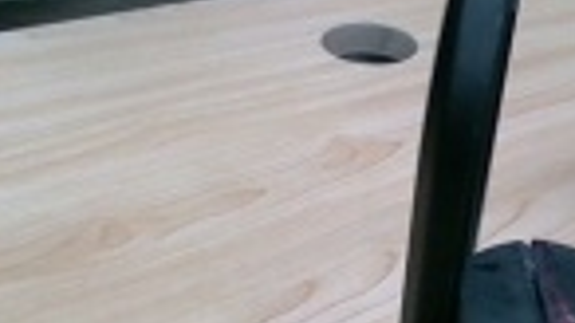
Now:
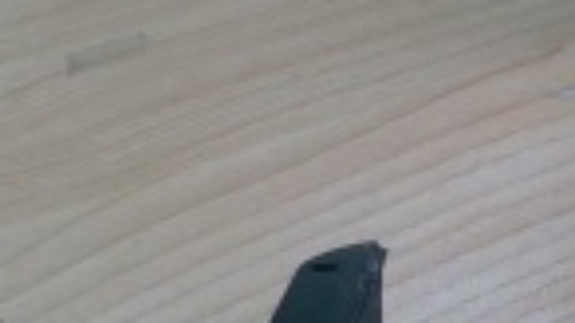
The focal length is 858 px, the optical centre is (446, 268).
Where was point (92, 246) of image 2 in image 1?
out of view
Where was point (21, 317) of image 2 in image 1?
out of view
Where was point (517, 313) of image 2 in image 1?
out of view
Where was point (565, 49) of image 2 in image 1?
out of view
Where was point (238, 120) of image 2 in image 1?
out of view
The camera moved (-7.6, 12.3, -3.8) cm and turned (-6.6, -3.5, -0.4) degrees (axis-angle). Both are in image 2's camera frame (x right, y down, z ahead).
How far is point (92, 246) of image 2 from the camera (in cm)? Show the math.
Same point in image 1: out of view, so can't triangulate
Depth by eye: about 17.5 cm
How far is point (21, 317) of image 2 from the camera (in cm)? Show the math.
Same point in image 1: out of view, so can't triangulate
Depth by eye: about 16.1 cm
